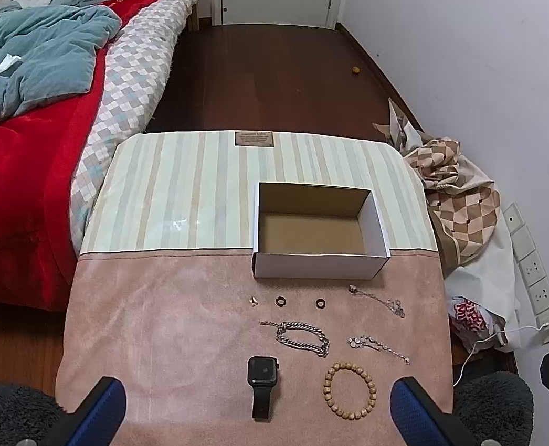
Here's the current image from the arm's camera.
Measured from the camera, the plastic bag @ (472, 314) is 0.749 m away.
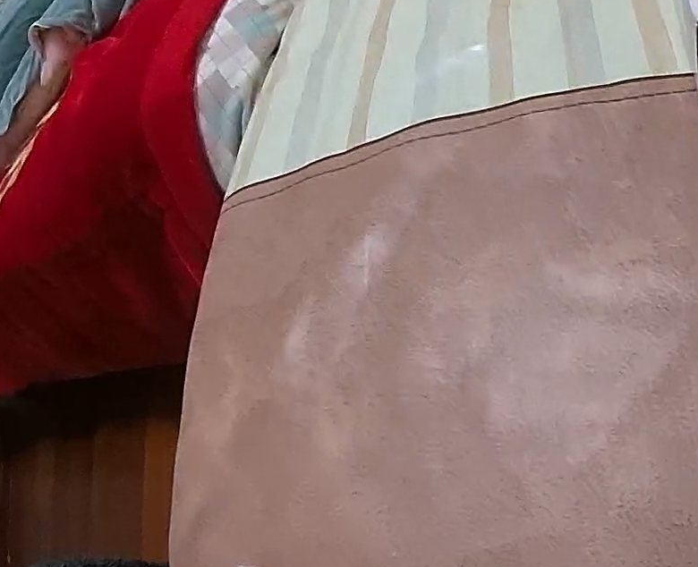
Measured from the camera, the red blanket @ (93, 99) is 0.470 m away.
